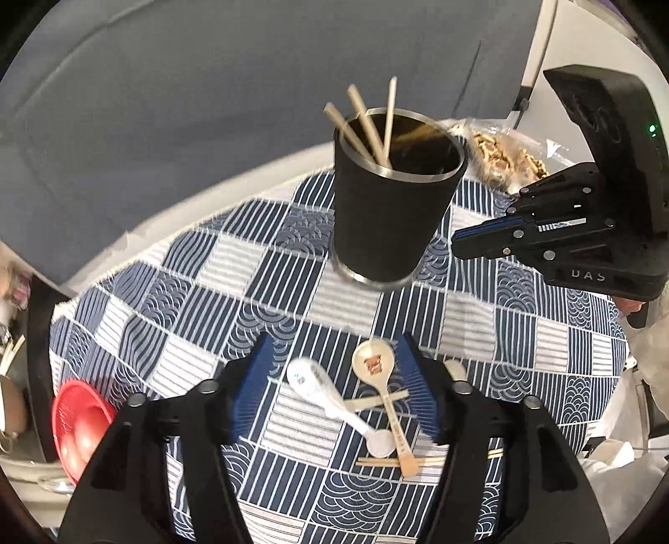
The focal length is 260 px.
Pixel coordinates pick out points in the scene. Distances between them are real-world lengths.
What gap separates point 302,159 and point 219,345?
1.018 feet

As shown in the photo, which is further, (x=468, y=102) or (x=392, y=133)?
(x=468, y=102)

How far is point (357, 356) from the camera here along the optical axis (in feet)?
0.83

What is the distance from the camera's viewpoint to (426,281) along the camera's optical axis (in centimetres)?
29.6

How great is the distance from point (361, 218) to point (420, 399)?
0.15 meters

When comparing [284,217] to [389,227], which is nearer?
[389,227]

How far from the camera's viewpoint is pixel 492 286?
0.956 ft

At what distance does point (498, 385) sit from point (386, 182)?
256mm

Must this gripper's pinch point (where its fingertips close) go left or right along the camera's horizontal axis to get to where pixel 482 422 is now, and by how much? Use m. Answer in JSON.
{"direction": "right", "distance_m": 0.045}

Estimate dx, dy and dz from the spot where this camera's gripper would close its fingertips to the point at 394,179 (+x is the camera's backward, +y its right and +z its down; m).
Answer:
(-0.024, 0.039, -0.094)

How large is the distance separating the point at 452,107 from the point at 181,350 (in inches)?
25.21

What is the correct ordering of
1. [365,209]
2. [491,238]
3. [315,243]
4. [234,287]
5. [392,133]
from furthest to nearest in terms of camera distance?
1. [315,243]
2. [234,287]
3. [392,133]
4. [365,209]
5. [491,238]

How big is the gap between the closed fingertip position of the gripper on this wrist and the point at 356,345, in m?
0.14

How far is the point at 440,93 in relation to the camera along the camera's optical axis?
1.256ft

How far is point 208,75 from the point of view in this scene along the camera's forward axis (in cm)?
21.3

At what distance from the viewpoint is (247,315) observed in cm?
27.5

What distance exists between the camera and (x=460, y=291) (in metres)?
0.29

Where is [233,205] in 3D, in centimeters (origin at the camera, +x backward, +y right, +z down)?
(-35.4, -15.0, -10.0)

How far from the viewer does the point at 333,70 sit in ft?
0.92

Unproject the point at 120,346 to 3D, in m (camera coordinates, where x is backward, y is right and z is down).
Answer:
(-0.247, -0.286, 0.100)

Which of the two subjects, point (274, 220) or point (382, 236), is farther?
point (274, 220)

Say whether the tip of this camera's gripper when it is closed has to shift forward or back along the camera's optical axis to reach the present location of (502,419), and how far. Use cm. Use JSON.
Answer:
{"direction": "back", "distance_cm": 7.0}

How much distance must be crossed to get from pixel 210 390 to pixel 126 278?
0.35 meters

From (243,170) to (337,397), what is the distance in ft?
1.14

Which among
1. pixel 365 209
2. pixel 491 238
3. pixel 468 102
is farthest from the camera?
pixel 468 102

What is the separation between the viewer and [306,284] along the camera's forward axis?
29.4 centimetres

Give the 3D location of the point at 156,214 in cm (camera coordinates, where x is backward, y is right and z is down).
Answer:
(-34.2, -29.0, -9.4)
